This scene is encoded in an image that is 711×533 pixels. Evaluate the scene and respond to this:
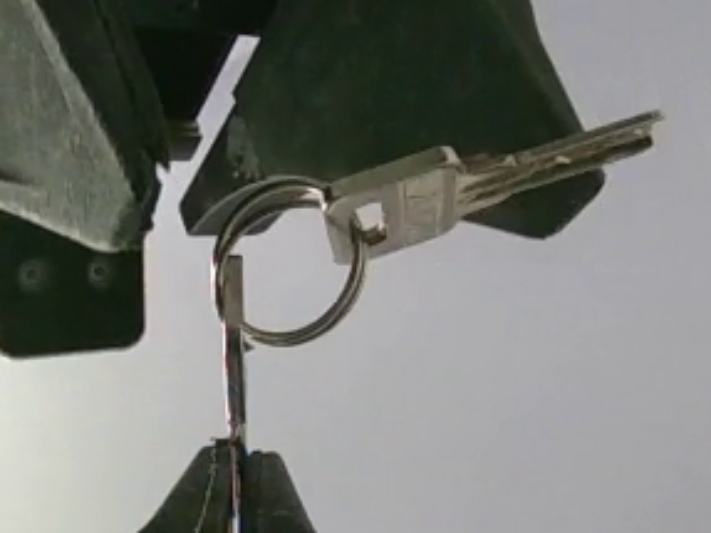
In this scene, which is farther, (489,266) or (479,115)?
(489,266)

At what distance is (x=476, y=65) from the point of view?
14.7cm

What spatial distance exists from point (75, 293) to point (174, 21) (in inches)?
3.22

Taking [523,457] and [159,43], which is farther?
[523,457]

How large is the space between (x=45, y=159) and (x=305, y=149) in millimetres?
74

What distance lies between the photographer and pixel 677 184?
0.783 metres

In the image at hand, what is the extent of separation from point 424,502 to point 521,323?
16.4 cm

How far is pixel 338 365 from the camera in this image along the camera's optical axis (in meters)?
0.856

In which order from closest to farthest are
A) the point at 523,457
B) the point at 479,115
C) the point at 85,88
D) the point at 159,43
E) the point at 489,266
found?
the point at 85,88
the point at 479,115
the point at 159,43
the point at 523,457
the point at 489,266

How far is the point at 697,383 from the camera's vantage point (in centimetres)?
72.5

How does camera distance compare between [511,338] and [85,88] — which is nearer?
[85,88]

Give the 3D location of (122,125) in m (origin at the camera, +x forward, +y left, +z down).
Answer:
(0.101, 0.024, -0.015)

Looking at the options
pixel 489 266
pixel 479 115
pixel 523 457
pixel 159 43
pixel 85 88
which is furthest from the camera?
pixel 489 266

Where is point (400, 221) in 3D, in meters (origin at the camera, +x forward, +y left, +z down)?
(0.136, -0.006, -0.006)

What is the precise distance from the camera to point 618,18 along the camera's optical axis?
33.61 inches

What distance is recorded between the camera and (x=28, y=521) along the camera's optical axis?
95.0 centimetres

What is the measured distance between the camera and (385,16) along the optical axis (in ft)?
0.534

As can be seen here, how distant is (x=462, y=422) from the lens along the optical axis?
0.791 metres

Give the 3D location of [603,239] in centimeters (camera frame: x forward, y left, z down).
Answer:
(79.3, -19.6, -2.0)

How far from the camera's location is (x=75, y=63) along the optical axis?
10.4 cm

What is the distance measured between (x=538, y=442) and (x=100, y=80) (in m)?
0.696

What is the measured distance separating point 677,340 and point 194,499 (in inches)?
26.70
